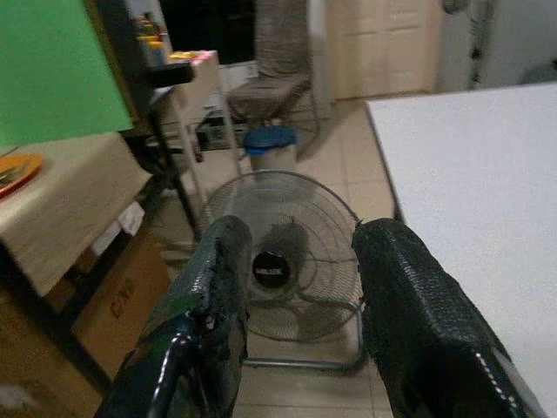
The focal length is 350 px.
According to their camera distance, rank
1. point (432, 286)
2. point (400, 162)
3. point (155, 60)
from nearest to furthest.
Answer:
point (432, 286), point (400, 162), point (155, 60)

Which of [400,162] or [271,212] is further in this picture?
[271,212]

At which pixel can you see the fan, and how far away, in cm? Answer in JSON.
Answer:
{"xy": [278, 266], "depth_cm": 78.7}

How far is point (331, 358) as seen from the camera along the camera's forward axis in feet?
3.03

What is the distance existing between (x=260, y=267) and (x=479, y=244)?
1.872 feet

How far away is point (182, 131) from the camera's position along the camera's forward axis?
1.03 meters

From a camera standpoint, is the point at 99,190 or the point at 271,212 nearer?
the point at 99,190

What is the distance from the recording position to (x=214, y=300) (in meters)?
0.07

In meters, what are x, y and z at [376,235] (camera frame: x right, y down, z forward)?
(0.024, 0.007, 0.086)

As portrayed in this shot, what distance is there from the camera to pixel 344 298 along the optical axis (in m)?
0.86

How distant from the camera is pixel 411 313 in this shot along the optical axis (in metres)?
0.06

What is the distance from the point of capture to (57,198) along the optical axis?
0.54 m

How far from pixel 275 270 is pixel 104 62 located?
20.53 inches

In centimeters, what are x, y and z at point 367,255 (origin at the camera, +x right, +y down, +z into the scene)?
(2.2, 1.2, 8.9)

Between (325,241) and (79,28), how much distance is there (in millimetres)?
616

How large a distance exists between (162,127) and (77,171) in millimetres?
438

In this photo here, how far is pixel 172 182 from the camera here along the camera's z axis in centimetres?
101.8

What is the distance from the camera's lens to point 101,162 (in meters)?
0.62

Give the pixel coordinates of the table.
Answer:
[470, 165]
